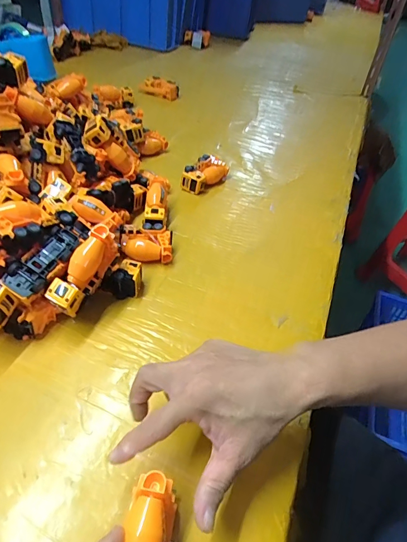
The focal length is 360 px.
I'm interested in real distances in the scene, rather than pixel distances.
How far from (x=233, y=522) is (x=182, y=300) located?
256mm

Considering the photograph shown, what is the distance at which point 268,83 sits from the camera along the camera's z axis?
47.89 inches

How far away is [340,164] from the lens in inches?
32.40

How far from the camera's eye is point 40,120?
0.55 meters

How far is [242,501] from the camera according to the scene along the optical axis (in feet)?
1.04

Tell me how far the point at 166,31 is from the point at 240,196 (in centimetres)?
102.5

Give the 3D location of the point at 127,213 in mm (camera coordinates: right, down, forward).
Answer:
(-121, -92, 581)

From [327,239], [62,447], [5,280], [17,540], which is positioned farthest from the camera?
[327,239]

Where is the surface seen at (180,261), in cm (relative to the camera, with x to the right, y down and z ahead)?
(-3.5, -1.5, 54.5)

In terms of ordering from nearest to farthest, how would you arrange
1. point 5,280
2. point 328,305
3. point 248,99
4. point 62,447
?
point 62,447, point 5,280, point 328,305, point 248,99

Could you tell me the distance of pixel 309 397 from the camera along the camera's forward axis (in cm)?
29.4

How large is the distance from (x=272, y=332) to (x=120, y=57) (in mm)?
1393

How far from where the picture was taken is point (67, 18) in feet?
4.66

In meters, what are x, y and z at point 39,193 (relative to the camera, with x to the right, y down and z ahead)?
(-0.227, -0.107, 0.500)

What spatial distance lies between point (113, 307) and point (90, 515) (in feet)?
0.76

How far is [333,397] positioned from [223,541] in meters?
0.15

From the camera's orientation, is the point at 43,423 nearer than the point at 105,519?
No

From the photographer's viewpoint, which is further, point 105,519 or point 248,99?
point 248,99

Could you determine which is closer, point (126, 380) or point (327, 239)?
point (126, 380)

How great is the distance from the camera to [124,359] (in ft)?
1.36

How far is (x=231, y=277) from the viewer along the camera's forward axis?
52.8 cm

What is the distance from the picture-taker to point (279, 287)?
20.66 inches

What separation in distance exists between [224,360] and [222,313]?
0.516 ft
